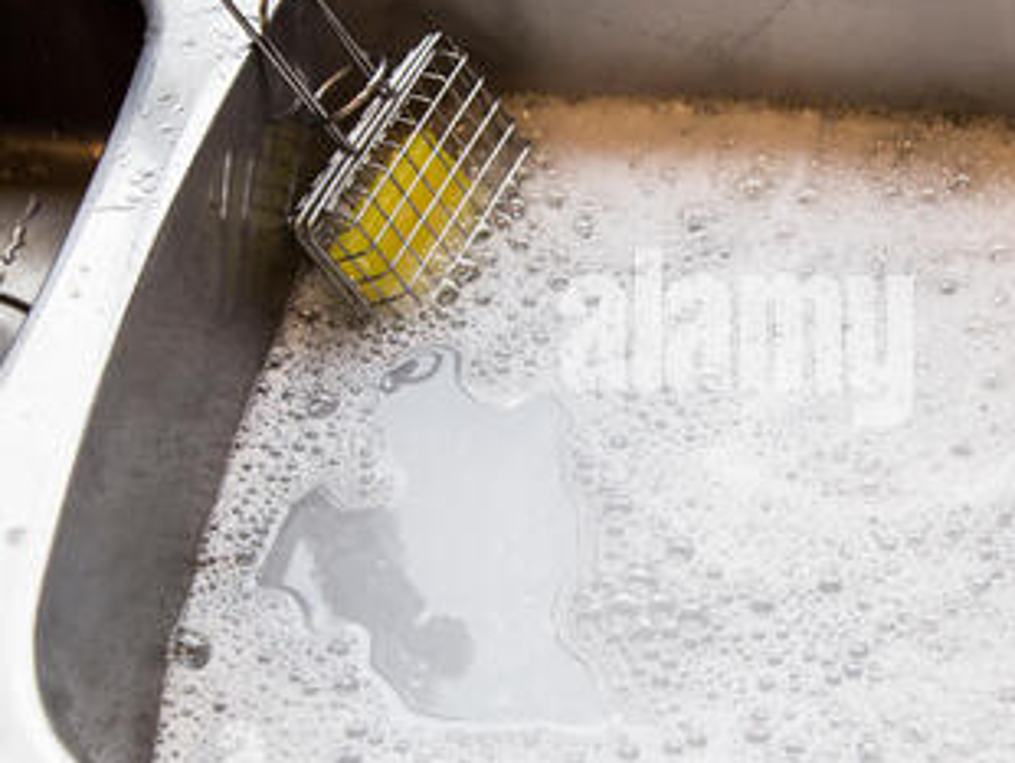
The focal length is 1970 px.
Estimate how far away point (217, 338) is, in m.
0.656
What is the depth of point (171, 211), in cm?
61.9
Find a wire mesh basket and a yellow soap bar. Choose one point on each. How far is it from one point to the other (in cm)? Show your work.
Wire mesh basket: at (414, 181), depth ≈ 68.8 cm
Yellow soap bar: at (401, 221), depth ≈ 68.6 cm
Gap across the image ≈ 1.5 cm
Depth gap = 68.8 − 68.6 = 0.2 cm
Distance = √(gap across the image² + depth gap²) = √(1.5² + 0.2²) = 1.5 cm
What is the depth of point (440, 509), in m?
0.661
